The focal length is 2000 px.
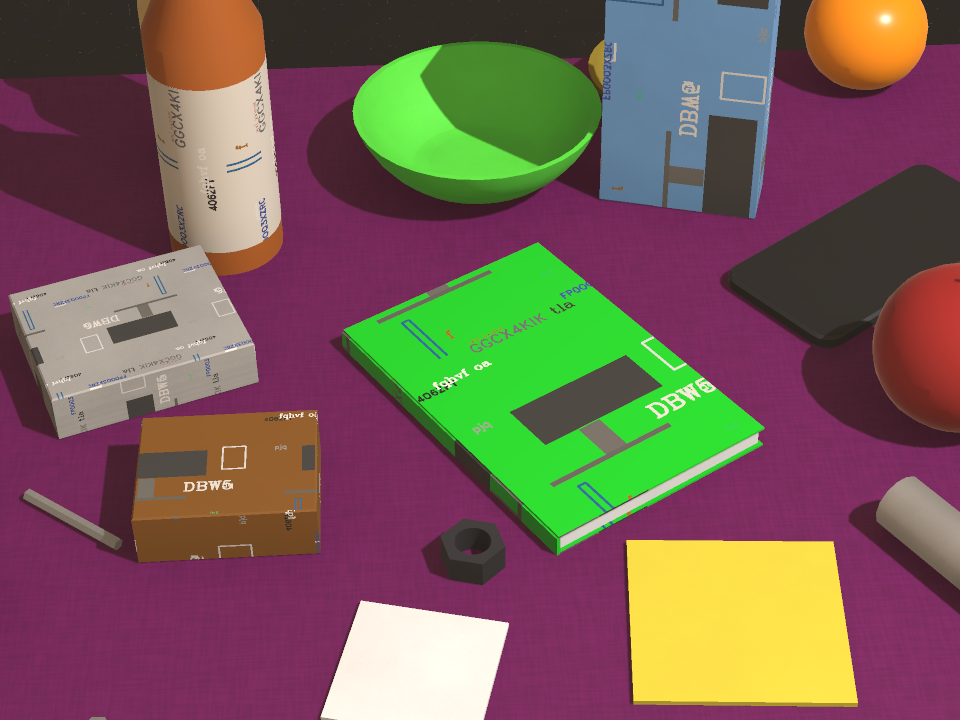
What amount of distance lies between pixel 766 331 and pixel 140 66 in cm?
57.3

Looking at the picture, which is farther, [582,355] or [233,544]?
[582,355]

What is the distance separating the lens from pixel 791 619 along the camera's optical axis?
861 mm

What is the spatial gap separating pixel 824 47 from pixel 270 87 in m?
0.326

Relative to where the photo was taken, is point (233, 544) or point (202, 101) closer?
point (233, 544)

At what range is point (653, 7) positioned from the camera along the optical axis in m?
1.013

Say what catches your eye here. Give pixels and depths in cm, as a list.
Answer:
- phone (855, 257): 104.3 cm
- box (228, 486): 89.1 cm

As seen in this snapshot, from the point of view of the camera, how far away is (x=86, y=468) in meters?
0.942

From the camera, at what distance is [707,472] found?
933mm

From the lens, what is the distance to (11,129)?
3.802 feet

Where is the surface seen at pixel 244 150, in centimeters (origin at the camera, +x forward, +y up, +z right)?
(100.7, 10.6, -11.9)

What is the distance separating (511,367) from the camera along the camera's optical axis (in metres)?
0.976

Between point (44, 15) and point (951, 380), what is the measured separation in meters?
0.728

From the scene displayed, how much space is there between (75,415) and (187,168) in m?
0.144

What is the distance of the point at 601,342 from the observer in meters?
0.989

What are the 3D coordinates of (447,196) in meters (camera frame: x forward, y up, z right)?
(1.067, 0.087, -0.017)

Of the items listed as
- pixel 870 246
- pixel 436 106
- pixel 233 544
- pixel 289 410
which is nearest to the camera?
pixel 233 544

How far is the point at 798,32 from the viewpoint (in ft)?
4.595
